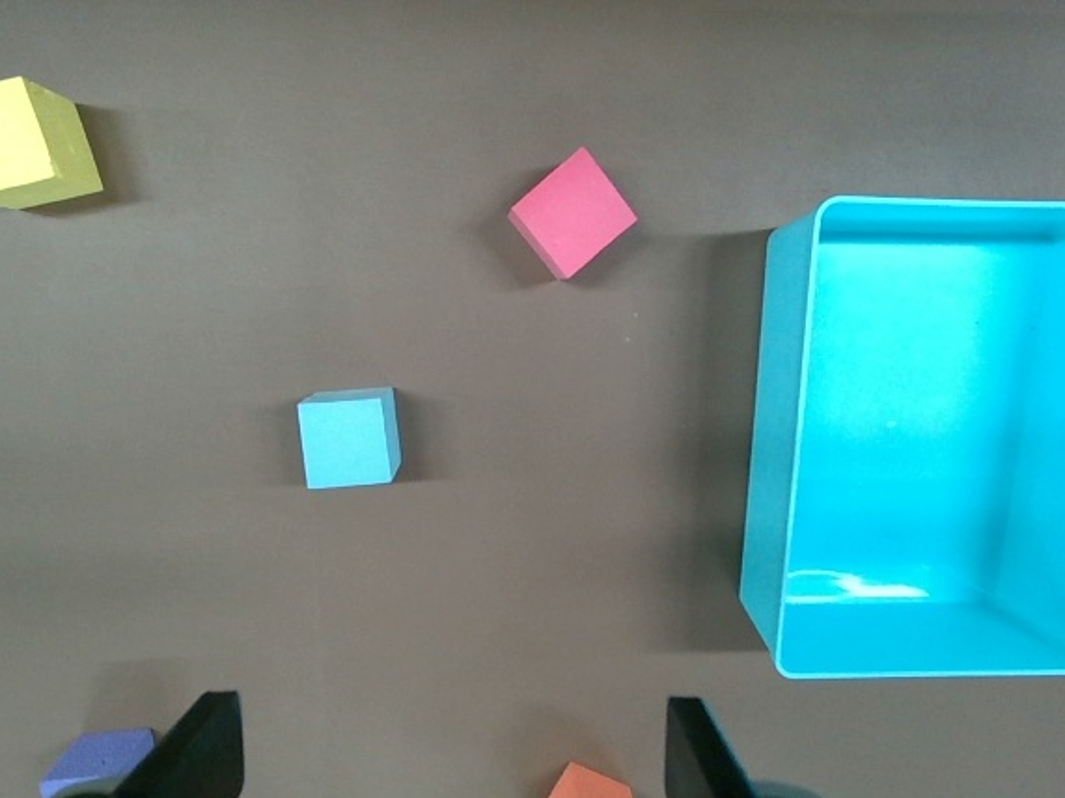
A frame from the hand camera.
Of the two ends of the x-interval covering the pink cube at column 575, row 213 and the blue block at column 112, row 754, which, left or right, is set by the pink cube at column 575, row 213?
[A] right
[B] left
A
From the camera's view, a person staring at the pink cube at column 575, row 213 hears 'look at the blue block at column 112, row 754'. Which way do they turn, left or right?
[A] right
[B] left
B
